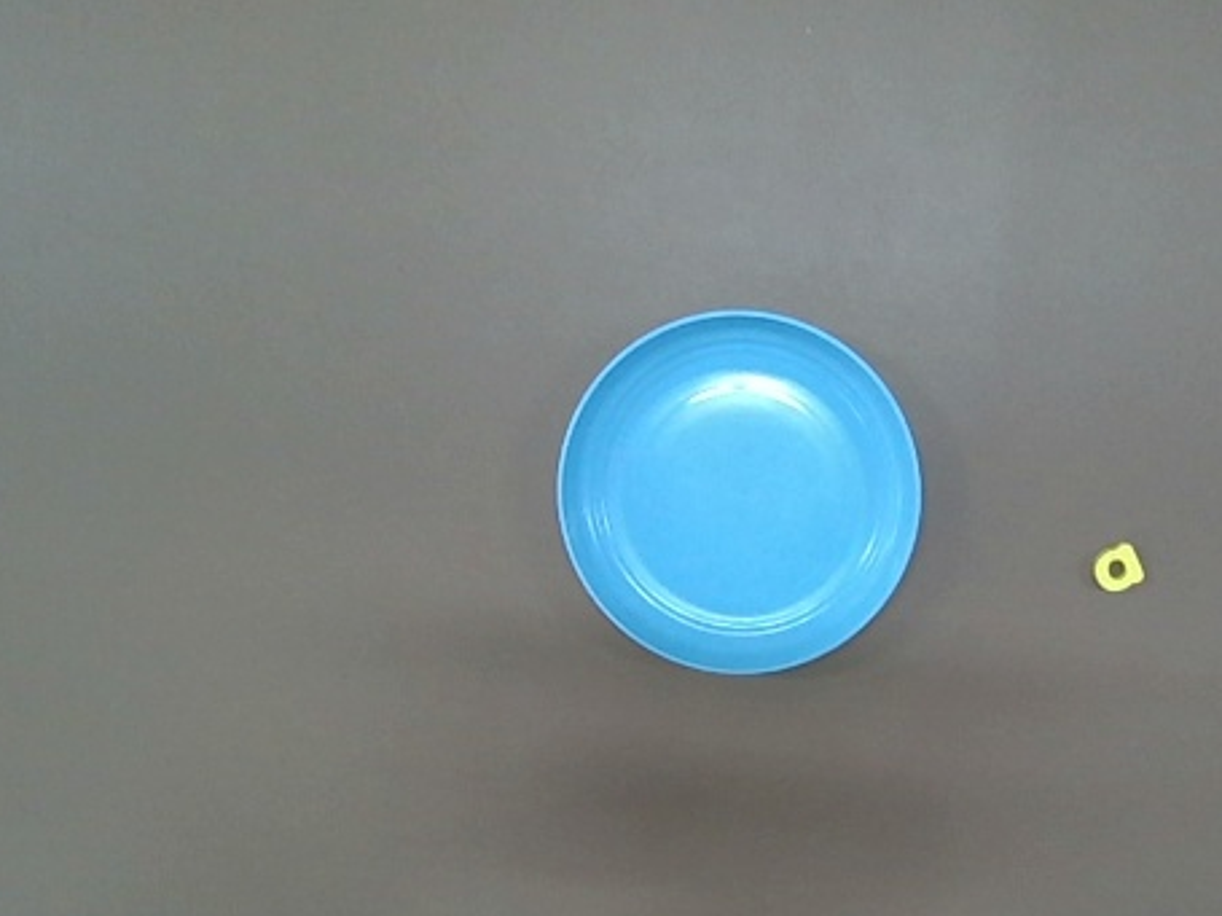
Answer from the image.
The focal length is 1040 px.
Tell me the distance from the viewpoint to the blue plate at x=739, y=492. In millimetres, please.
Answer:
That's 585 millimetres.
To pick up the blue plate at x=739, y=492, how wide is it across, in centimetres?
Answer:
19.9 centimetres, roughly.
